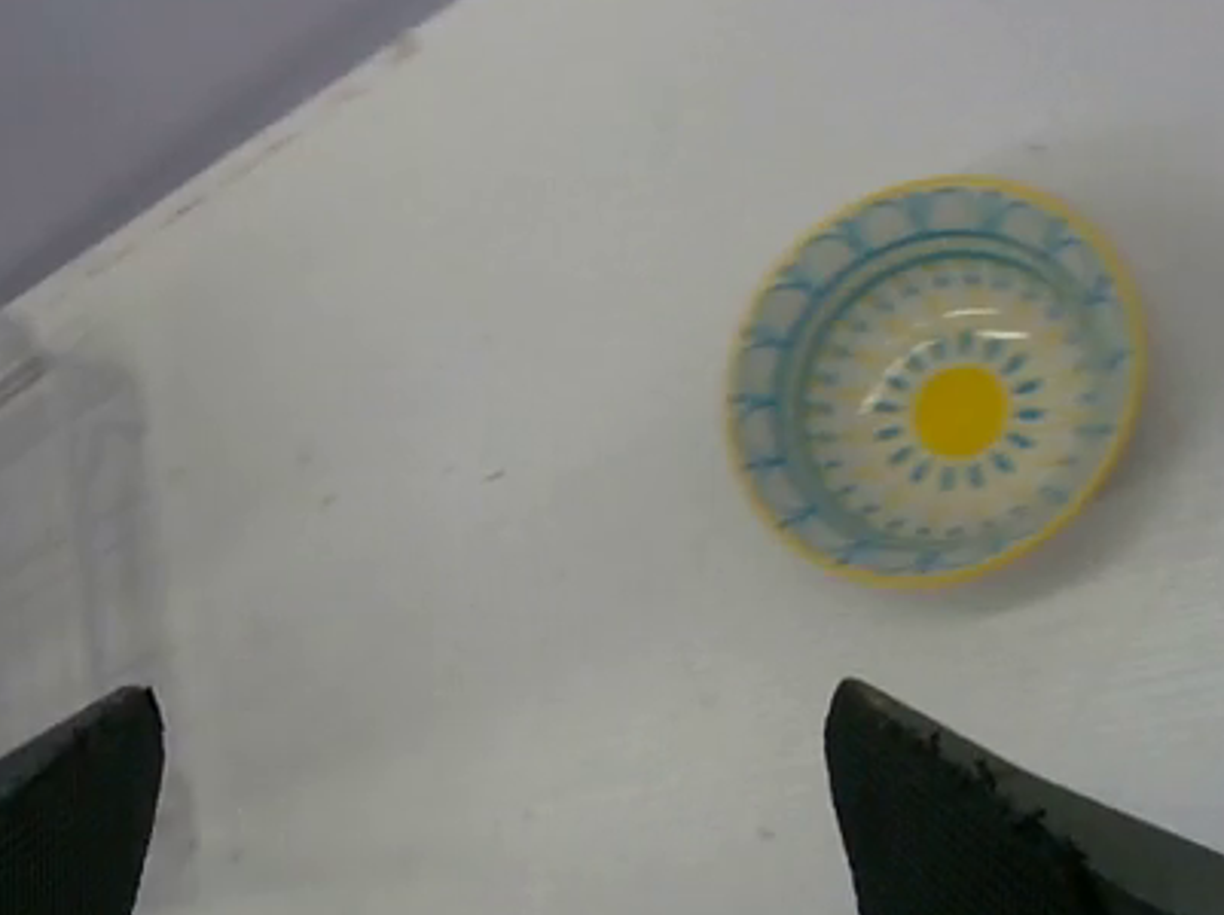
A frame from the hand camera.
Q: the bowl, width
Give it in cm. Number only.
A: 11.8
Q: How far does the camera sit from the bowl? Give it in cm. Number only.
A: 39.0
